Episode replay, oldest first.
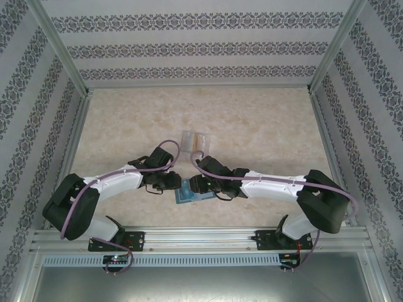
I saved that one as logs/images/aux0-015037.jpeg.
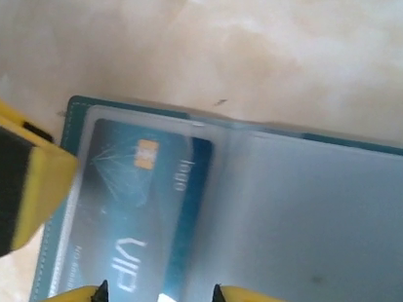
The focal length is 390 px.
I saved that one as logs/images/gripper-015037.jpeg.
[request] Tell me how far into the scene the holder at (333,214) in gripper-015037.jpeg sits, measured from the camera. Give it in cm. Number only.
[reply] 12.8
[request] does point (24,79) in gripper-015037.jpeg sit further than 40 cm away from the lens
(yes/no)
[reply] No
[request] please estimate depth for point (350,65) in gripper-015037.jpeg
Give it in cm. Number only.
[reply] 13.8
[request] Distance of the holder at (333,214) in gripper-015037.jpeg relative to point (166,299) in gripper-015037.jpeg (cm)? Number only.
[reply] 6.9
